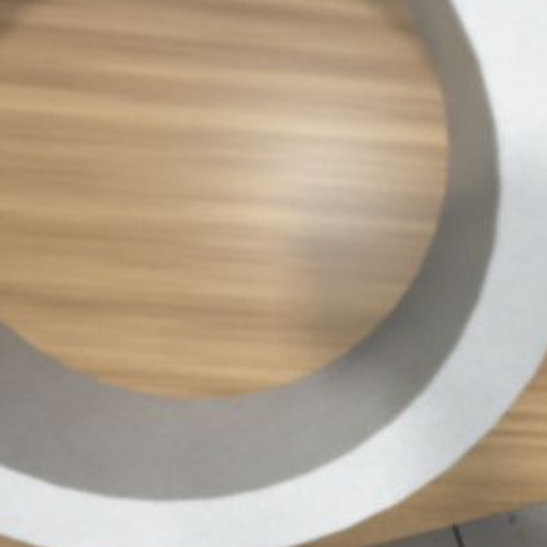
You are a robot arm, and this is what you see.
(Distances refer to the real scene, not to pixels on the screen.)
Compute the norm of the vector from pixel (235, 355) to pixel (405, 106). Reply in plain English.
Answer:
Looks like 47 millimeters.
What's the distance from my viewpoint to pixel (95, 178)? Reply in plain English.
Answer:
Maybe 88 millimeters.
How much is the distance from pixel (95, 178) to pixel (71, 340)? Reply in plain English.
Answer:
Estimated: 27 millimeters.
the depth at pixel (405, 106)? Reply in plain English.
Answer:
Pixel (405, 106) sits about 82 millimeters away.
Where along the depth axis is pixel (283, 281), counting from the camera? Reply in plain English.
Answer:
Around 93 millimeters.
